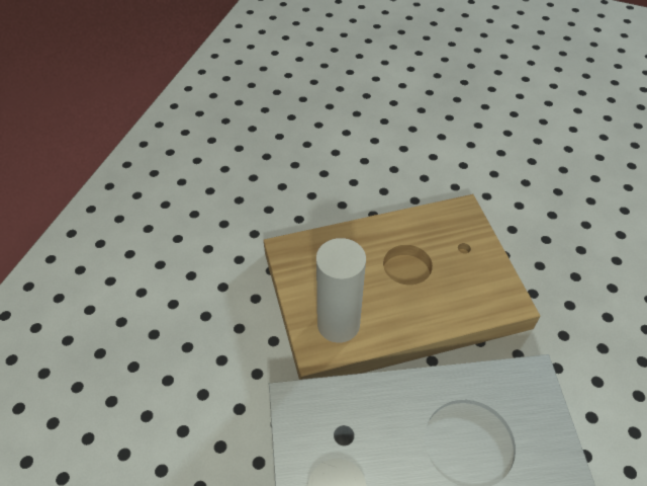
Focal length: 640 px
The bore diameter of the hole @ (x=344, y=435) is 1cm.
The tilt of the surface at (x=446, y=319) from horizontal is 0 deg.
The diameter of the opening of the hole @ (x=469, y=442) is 4cm.
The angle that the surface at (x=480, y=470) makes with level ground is 0 deg.
